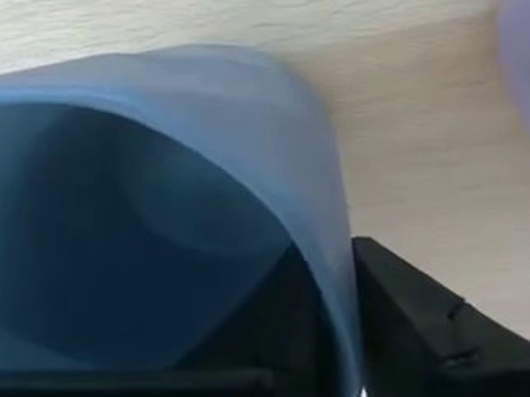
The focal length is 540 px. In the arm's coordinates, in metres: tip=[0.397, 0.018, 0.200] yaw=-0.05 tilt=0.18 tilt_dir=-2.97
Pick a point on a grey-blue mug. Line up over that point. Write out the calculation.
Grey-blue mug: pixel (63, 245)
Where the gripper would land: (349, 142)
Gap right in the image ≈ -0.071 m
Gap up in the image ≈ -0.016 m
Image right, in the arm's axes = (cos(yaw), sin(yaw)) = (cos(-0.05), sin(-0.05)) = (0.999, -0.050)
Image up, in the arm's axes = (-sin(yaw), cos(yaw)) = (0.050, 0.999)
Move = gap right × image right + gap up × image up = -0.071 × (0.999, -0.050) + (-0.016) × (0.050, 0.999) = (-0.072, -0.012) m
New position = tip + move = (0.397, 0.018) + (-0.072, -0.012) = (0.325, 0.006) m
Length of the move = √((-0.072)² + (-0.012)²) = 0.073 m
Lined up before moving (within 0.02 m)? 0.073 ≥ 0.02, so no
